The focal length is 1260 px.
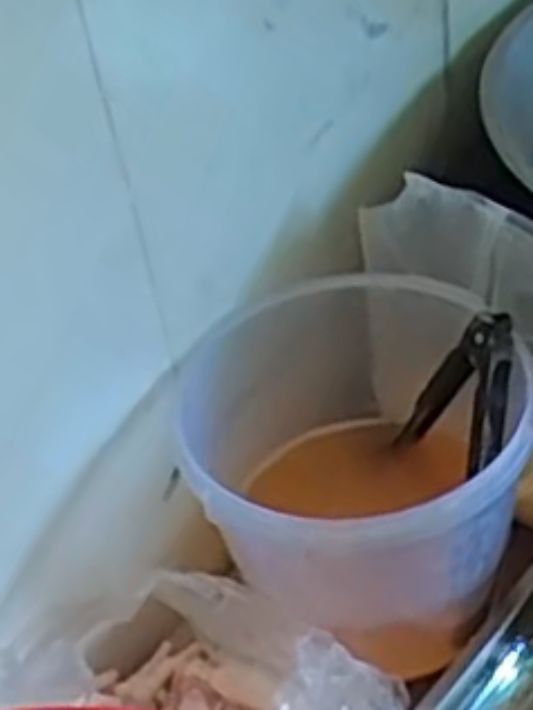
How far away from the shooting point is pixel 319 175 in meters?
0.79

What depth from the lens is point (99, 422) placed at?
733mm

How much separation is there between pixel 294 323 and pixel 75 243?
0.17m

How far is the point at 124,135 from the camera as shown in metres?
0.66

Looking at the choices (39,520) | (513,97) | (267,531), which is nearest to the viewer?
(267,531)

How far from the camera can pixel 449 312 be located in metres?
0.76

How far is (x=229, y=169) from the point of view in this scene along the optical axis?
72.5cm

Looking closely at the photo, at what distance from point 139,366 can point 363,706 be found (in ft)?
0.77

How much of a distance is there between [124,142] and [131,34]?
0.05 metres

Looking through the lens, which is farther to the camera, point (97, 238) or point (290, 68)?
point (290, 68)

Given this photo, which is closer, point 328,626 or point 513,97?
point 328,626

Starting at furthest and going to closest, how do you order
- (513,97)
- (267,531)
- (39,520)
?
(513,97) > (39,520) > (267,531)

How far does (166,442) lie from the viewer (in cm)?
76.5

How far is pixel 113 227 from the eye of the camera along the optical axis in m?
0.68

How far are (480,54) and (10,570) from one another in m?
0.45

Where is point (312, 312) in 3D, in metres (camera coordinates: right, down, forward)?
(0.029, -0.026, 0.793)

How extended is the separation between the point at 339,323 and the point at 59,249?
20.6 cm

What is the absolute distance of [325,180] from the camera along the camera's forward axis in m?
0.80

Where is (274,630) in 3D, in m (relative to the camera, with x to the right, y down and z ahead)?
(0.004, 0.160, 0.725)

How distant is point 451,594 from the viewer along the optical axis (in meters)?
0.74

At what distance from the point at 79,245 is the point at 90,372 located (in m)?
0.08

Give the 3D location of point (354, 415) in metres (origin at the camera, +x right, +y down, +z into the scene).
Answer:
(0.059, 0.041, 0.839)
